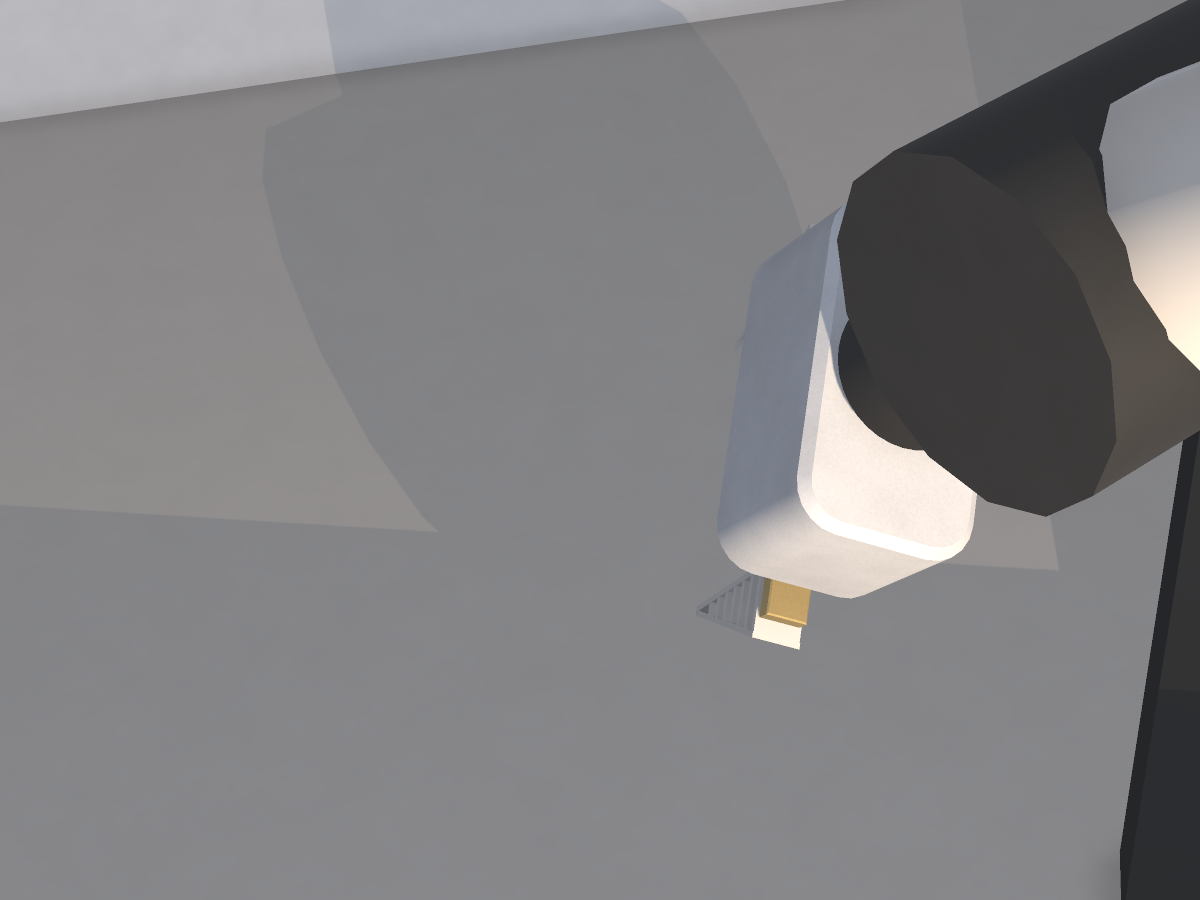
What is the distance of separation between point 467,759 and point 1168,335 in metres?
1.909

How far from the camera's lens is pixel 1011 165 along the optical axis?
642 millimetres

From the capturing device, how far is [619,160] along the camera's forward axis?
318.8 cm

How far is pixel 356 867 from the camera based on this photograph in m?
2.414

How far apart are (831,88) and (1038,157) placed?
8.763 ft

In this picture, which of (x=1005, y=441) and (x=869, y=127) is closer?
(x=1005, y=441)

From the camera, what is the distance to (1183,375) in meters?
0.648

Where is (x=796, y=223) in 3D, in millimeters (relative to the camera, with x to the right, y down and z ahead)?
(223, -257, 3088)

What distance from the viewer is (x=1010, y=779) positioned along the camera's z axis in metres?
2.467

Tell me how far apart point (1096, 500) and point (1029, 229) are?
7.030 ft

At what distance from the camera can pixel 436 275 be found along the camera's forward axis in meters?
3.037

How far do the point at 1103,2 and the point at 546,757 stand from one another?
1.410 metres

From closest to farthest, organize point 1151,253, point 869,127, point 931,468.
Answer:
point 1151,253 < point 931,468 < point 869,127

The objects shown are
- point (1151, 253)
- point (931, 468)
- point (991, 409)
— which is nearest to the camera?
point (1151, 253)

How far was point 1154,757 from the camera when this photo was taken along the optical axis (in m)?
2.194

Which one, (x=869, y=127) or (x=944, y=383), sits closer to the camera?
(x=944, y=383)

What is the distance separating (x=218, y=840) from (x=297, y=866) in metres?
0.080

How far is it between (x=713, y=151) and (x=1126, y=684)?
0.935 metres

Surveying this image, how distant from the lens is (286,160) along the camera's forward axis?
3207mm

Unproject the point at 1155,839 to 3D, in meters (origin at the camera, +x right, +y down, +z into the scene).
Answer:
(0.462, 0.324, 2.261)

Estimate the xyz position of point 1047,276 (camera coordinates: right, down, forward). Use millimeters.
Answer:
(105, -41, 635)

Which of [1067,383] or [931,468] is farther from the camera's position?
[931,468]

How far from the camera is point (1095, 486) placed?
0.657 meters
